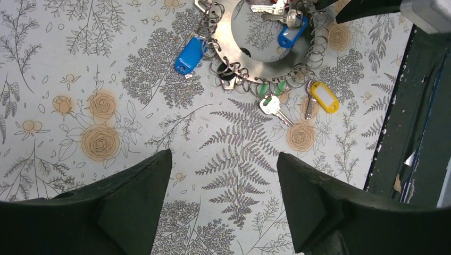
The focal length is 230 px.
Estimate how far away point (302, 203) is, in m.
0.104
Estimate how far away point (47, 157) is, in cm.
23.8
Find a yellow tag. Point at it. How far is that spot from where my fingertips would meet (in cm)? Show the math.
Where the fingertips would meet: at (223, 158), depth ~ 14.9 cm
Yellow tag: at (325, 97), depth ~ 29.8 cm
Forward = object depth - fingertip depth = 29.8 - 14.9 = 14.9 cm
Right of the fingertips ~ 13.0 cm
Down from the fingertips ~ -6.2 cm
Straight-line distance = sqrt(forward**2 + right**2 + down**2) = sqrt(14.9**2 + 13.0**2 + (-6.2)**2) = 20.7 cm
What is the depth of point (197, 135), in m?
0.269
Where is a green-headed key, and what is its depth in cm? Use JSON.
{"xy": [271, 104], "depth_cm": 27.5}
